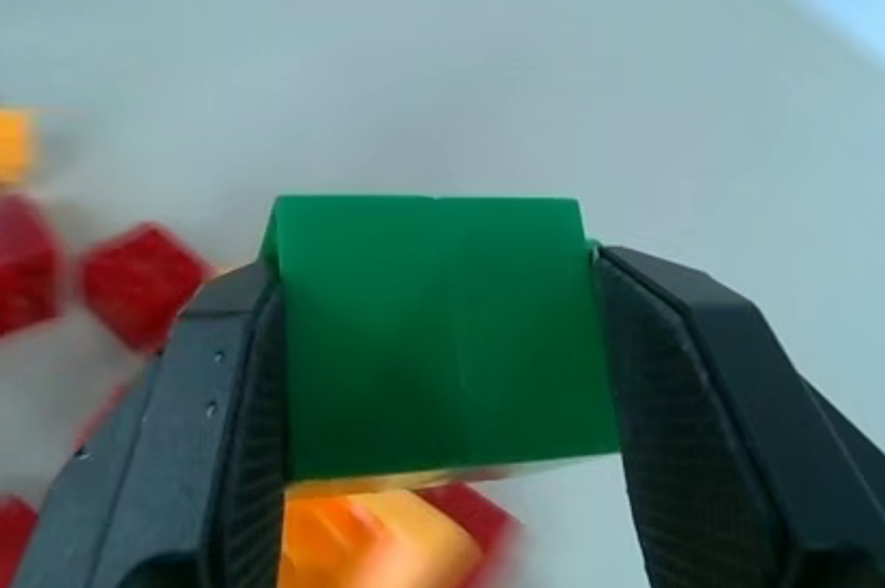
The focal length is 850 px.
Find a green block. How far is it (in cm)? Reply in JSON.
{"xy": [443, 316], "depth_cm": 9.5}
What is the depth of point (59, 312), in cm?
24.0
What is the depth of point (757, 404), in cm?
6.6
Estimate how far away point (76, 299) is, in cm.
25.0
